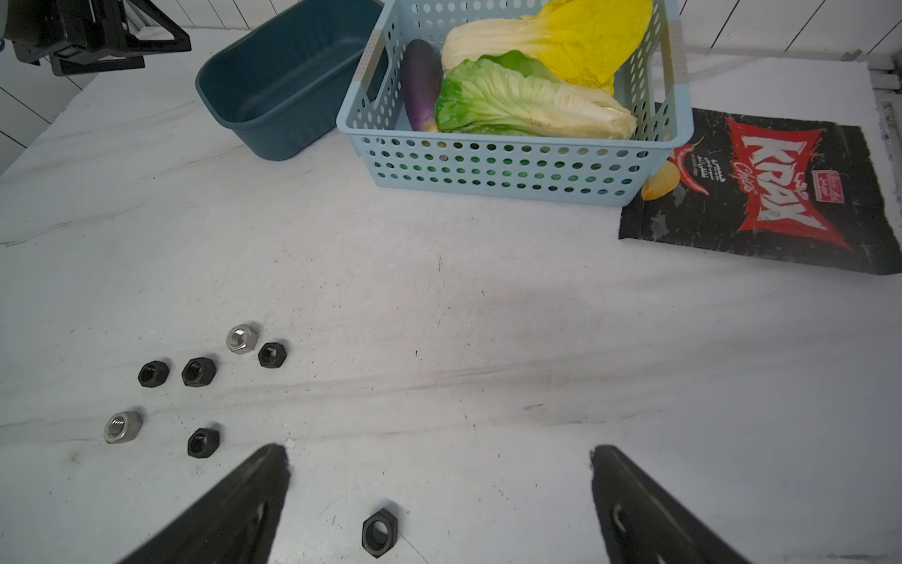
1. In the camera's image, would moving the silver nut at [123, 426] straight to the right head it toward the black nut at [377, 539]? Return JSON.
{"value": "yes"}
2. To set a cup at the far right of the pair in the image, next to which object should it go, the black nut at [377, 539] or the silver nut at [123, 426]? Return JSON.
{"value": "the black nut"}
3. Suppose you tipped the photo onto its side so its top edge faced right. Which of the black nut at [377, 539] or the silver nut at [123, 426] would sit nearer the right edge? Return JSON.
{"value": "the silver nut"}
